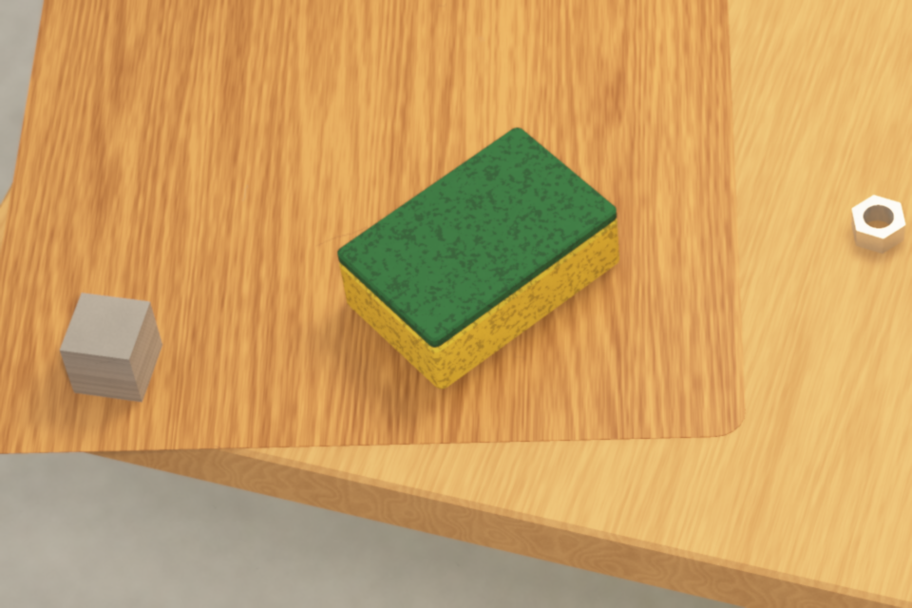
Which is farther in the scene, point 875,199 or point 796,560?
point 875,199

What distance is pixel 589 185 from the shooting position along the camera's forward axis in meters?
1.051

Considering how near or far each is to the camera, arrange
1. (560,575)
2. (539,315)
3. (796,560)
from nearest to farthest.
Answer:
(796,560) < (539,315) < (560,575)

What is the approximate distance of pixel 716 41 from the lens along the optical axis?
1137 millimetres

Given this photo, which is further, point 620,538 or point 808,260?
point 808,260

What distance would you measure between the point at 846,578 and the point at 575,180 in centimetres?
19.4

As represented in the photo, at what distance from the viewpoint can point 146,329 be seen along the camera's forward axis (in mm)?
1041

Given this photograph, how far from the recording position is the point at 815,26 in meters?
1.138

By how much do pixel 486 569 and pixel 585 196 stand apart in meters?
0.777

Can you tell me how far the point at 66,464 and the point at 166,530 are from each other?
9.5 cm

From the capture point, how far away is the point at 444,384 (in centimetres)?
103.4

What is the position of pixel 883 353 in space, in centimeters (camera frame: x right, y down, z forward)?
(16.5, 1.9, 103.1)

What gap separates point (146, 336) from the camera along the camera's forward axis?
3.420 feet

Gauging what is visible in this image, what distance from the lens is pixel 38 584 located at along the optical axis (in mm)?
1815

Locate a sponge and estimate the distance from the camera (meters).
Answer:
(479,256), 1.033 meters

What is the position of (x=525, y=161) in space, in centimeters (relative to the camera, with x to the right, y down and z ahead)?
(2.8, -5.6, 106.0)

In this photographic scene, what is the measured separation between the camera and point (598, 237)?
1044mm

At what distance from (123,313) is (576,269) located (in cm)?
17.8
